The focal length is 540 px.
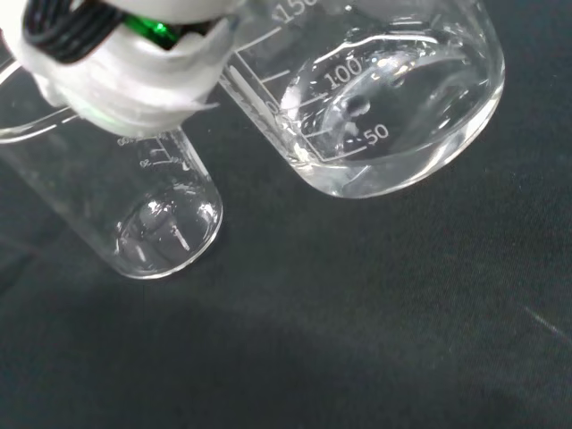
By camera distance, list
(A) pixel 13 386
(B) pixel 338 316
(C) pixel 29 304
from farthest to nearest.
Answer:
(C) pixel 29 304
(A) pixel 13 386
(B) pixel 338 316

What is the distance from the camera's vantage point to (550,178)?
0.752 ft

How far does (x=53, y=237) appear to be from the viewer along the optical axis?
11.69 inches

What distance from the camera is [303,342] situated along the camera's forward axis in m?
0.214

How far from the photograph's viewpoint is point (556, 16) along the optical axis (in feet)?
0.958

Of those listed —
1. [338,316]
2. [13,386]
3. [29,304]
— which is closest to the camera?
[338,316]

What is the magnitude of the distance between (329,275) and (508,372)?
0.077 metres

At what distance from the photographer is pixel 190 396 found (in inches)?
8.38

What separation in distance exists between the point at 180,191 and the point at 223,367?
80 millimetres

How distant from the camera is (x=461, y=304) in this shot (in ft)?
0.674

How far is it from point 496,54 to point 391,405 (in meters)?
0.190

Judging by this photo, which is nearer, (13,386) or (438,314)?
(438,314)

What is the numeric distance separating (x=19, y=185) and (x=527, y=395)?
300 millimetres

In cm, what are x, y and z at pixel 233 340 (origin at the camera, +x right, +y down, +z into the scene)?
(-2.2, 5.1, 22.4)

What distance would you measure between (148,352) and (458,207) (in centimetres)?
14.5

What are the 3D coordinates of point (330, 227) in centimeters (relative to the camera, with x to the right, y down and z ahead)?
(1.9, 0.6, 24.7)

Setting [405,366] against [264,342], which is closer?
[405,366]

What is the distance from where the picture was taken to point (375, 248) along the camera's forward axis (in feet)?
0.763

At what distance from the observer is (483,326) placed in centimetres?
19.8

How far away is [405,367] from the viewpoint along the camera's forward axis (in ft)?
0.644

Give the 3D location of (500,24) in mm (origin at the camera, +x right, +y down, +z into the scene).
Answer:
(116, -104, 302)

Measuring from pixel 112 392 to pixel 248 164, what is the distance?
0.130 metres

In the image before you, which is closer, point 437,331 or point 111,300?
point 437,331
